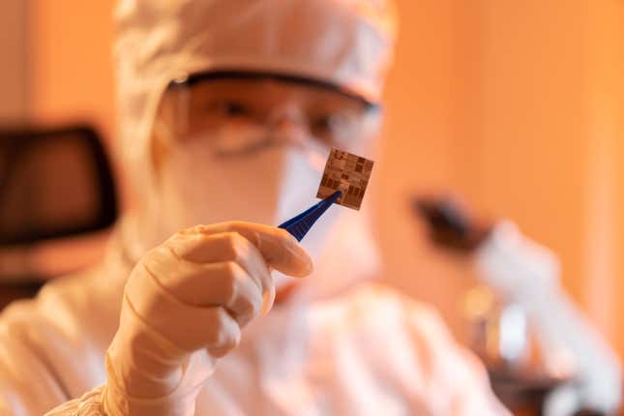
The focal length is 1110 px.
The z-distance from the camera to the silicon chip is 0.551 meters.
The camera sees the blue tweezers at a depth of 0.564 meters.
The safety goggles have a depth from the camera of 0.827 meters.
From the white face mask near (237, 185) to the silicon chip near (345, 177) it is 0.229 meters.
The distance between the camera and the white face mask comes out to 0.769 meters.
Comparing the spot at pixel (133, 28) with the spot at pixel (420, 329), the nearer to the camera is the spot at pixel (133, 28).
The spot at pixel (150, 1) has a depth from the camera of 0.856 meters.
The real-world distance between the safety goggles near (268, 111) and the blue tweezers near (309, 217) is approximately 0.275 meters.
